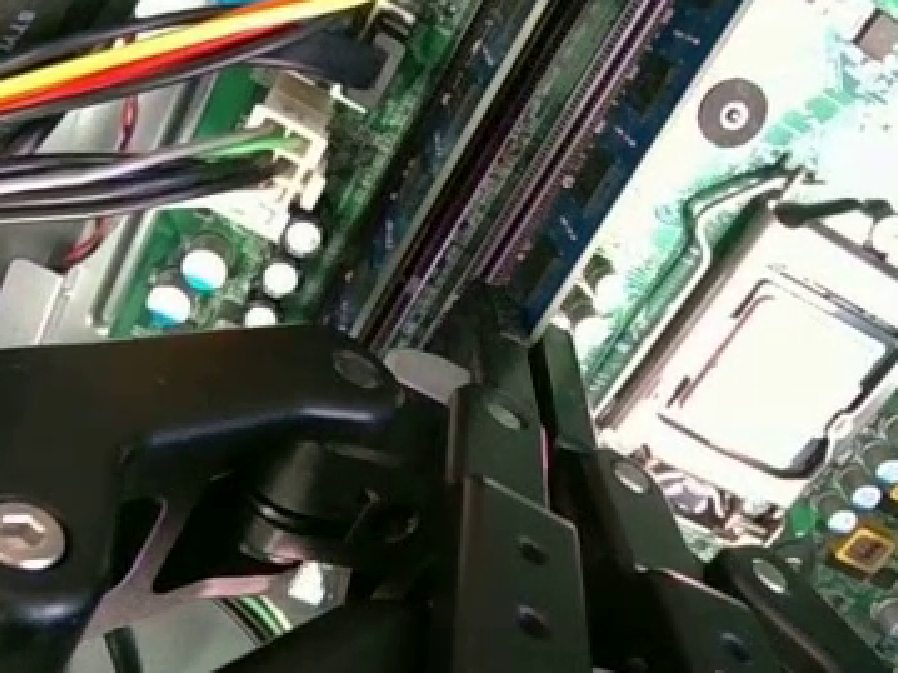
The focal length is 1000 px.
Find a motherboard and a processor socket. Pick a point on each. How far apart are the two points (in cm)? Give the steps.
Motherboard: pixel (836, 121), depth ≈ 17.0 cm
Processor socket: pixel (801, 328), depth ≈ 18.7 cm
Offset in the image plane ≈ 3.4 cm
Depth offset = 18.7 − 17.0 = 1.7 cm
Distance = √(offset in the image plane² + depth offset²) = √(3.4² + 1.7²) = 3.8 cm
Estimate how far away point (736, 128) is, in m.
0.170
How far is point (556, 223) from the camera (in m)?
0.172
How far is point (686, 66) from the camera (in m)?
0.154
